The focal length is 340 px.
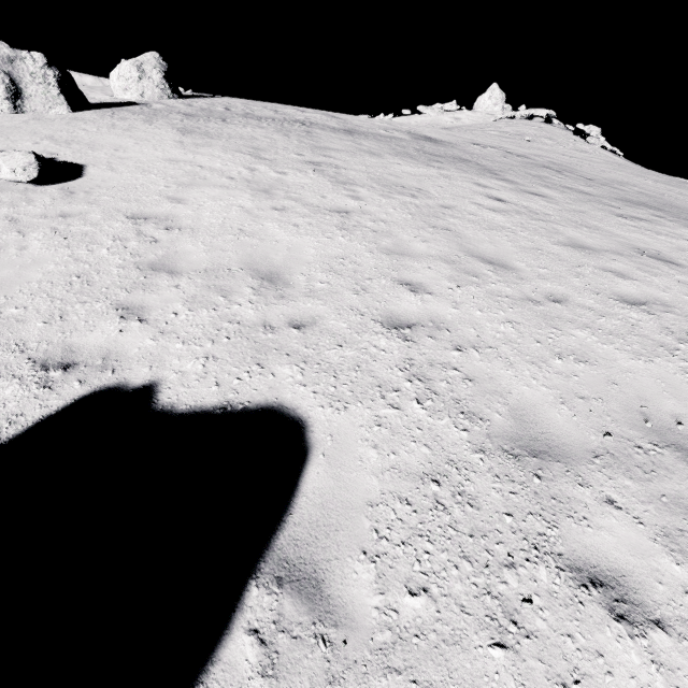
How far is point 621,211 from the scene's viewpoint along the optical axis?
33.7ft

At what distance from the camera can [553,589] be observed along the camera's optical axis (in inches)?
99.4

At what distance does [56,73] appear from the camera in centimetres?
1376

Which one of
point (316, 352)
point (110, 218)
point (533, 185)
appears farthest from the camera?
point (533, 185)

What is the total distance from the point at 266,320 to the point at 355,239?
3005 mm

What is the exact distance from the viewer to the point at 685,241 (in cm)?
866

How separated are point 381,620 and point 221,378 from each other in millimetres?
2695

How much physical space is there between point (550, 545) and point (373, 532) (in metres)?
1.42

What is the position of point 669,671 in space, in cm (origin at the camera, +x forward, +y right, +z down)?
(222, 210, 211)

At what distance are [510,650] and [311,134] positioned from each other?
53.4ft

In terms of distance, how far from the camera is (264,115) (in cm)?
1714

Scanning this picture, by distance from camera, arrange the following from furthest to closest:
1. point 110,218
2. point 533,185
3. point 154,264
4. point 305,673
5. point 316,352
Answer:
point 533,185
point 110,218
point 154,264
point 316,352
point 305,673

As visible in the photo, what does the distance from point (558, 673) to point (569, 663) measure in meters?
0.10

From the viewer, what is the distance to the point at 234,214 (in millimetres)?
7348

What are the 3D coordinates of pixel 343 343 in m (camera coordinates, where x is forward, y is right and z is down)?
(4.45, -0.01, -0.01)

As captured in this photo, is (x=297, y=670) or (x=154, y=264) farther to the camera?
(x=154, y=264)

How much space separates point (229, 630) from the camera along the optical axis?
2.29 meters

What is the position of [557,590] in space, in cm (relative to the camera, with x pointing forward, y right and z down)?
(252, 157, 181)

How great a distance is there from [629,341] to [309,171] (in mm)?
8852

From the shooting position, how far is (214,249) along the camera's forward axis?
6.14 metres

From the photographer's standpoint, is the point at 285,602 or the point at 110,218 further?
the point at 110,218

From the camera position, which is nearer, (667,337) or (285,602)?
(285,602)

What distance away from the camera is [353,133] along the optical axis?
1539cm
